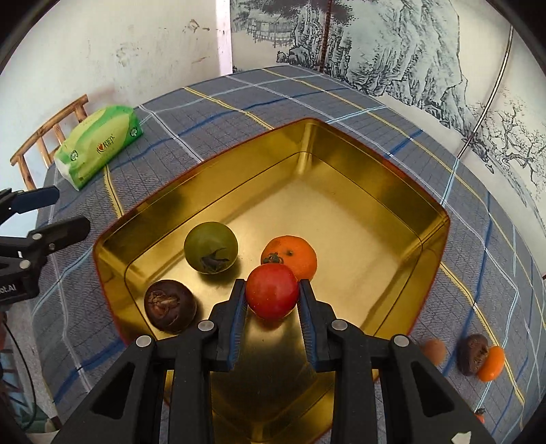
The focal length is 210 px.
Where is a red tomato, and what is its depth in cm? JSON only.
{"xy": [272, 284], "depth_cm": 10.0}
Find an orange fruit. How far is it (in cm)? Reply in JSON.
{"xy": [292, 252], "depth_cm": 13.3}
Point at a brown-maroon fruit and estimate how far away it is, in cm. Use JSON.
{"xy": [169, 304], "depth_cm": 11.6}
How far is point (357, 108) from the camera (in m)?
0.333
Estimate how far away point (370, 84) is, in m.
0.443
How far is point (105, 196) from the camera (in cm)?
18.5
